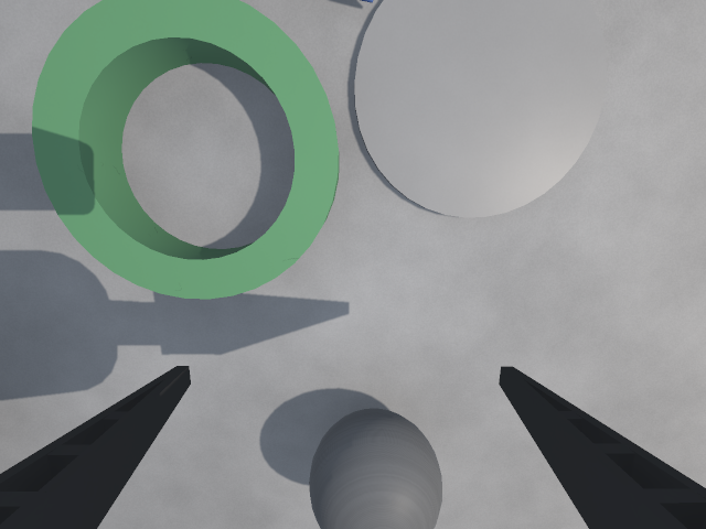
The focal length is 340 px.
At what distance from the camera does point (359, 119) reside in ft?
0.460

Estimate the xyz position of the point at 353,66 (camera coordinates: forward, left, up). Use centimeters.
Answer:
(14.0, 0.0, 8.1)

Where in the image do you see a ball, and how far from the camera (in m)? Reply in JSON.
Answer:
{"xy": [375, 474], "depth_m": 0.126}

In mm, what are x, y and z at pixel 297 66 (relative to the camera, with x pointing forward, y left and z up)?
(117, 19, 68)

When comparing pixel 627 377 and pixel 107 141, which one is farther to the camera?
pixel 627 377

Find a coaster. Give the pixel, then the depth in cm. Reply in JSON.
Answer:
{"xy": [479, 98], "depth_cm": 14.0}

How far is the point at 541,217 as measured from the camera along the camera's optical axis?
15.5 cm

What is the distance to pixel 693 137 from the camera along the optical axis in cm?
14.9

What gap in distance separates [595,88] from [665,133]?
0.040 m

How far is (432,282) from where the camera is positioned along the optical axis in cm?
16.0

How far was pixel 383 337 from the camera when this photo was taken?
0.543 ft

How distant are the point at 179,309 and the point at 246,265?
53 mm

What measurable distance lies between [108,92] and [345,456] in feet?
0.533

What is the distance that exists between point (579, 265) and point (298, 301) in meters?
0.132

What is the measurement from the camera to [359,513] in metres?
0.122

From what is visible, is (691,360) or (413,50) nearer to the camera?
(413,50)

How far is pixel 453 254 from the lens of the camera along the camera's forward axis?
0.517 feet

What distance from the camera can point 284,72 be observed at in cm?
11.8
